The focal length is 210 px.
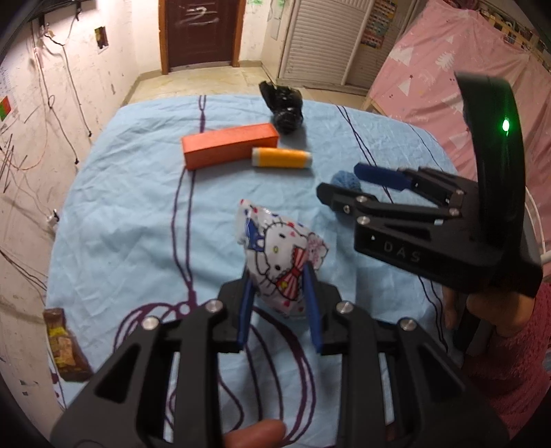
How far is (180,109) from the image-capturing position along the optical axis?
0.744 ft

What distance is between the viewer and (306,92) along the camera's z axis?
6.035 feet

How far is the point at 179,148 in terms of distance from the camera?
19.4 cm

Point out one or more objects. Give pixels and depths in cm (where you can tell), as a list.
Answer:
- printed packet (279,255): 10.9 cm
- snack wrapper (64,341)

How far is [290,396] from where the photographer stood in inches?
4.01

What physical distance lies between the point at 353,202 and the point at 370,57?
2545 millimetres

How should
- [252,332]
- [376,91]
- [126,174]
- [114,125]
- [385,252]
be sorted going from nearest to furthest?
[385,252] < [252,332] < [126,174] < [114,125] < [376,91]

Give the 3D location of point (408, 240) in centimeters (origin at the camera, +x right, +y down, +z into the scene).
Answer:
(6.1, 1.1, 8.7)

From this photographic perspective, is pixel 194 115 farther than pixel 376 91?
No

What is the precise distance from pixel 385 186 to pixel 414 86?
1606 millimetres

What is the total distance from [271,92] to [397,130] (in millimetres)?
235

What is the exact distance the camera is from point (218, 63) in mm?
1916

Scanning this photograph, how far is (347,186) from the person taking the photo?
0.17m

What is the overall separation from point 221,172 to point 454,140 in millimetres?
1512

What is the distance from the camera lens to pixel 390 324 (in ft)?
0.23

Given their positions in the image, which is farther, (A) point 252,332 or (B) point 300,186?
(B) point 300,186

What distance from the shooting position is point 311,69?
173.8 centimetres

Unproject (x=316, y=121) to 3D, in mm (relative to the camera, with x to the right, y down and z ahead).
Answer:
(50, -127, 258)
